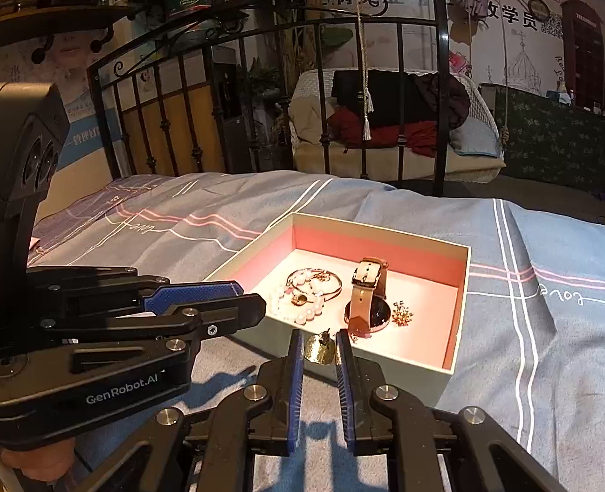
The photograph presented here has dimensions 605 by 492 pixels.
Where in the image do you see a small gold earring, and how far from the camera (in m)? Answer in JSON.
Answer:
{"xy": [401, 313], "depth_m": 0.235}

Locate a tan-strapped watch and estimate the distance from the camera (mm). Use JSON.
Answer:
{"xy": [365, 294], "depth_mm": 208}

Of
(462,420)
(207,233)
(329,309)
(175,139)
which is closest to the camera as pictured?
(462,420)

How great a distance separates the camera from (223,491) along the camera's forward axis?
0.04 metres

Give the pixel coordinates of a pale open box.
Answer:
(451,349)

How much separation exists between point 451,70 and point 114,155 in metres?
2.47

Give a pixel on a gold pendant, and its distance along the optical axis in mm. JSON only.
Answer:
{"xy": [318, 347], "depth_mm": 117}

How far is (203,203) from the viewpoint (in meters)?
0.47

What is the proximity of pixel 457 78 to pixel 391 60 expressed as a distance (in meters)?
0.77

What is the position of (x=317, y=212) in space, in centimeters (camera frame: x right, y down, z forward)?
(2.2, -4.8, 41.4)

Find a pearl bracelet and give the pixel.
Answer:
[304,289]

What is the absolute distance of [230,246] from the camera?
0.36 metres

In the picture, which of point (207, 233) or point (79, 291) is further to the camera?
point (207, 233)

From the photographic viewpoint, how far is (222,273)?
24.6 centimetres

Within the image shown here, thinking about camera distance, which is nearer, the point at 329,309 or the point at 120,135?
the point at 329,309

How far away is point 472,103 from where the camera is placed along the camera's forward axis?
130.6 centimetres

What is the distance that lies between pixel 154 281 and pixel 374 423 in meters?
0.13

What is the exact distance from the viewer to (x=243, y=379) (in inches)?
7.69

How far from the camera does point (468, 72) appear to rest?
1.82 meters

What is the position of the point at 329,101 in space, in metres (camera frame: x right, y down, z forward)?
(0.151, -0.855, 1.539)

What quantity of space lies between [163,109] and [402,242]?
3.144ft

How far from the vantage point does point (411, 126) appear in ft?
4.08

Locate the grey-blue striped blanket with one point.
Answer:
[574, 359]
